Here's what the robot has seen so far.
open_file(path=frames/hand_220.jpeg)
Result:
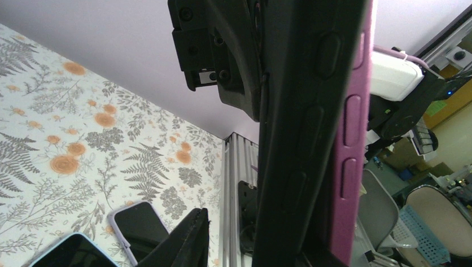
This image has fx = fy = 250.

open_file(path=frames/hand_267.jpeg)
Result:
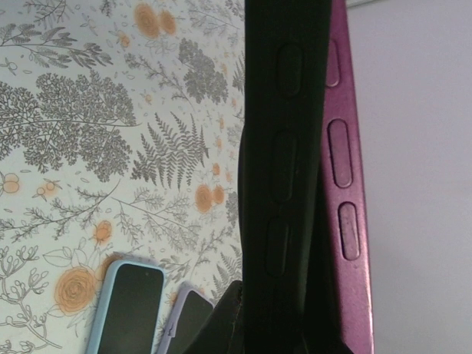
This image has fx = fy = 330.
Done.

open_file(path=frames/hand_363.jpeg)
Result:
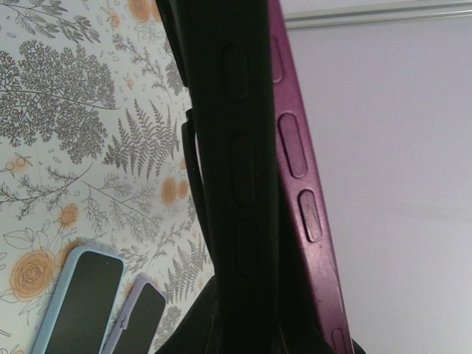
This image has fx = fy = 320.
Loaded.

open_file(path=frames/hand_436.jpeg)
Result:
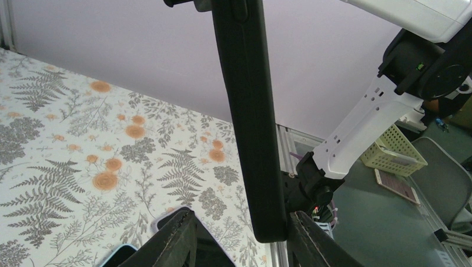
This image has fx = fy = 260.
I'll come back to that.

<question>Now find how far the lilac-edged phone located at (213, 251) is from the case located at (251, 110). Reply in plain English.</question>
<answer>Straight line: 41.5 cm.</answer>
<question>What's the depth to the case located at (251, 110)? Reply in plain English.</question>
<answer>7.2 cm.</answer>
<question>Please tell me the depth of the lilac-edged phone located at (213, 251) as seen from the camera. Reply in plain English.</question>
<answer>The lilac-edged phone located at (213, 251) sits about 43.0 cm away.</answer>
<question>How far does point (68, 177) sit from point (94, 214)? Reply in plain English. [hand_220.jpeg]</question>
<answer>They're about 7.9 cm apart.</answer>
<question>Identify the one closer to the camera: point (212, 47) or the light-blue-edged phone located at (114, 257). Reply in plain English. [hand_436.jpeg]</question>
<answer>The light-blue-edged phone located at (114, 257) is nearer.</answer>
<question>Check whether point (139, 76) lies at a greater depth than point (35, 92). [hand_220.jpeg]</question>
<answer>yes</answer>
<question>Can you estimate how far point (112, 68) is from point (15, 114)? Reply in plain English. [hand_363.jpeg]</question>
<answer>Somewhere around 12.1 cm.</answer>
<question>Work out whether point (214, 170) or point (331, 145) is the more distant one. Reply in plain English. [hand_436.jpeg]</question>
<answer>Point (214, 170) is deeper.</answer>
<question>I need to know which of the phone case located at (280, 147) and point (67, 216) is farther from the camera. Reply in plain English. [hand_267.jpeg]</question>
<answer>It would be point (67, 216).</answer>
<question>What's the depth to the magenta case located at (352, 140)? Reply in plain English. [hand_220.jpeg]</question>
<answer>Roughly 5.2 cm from the viewpoint.</answer>
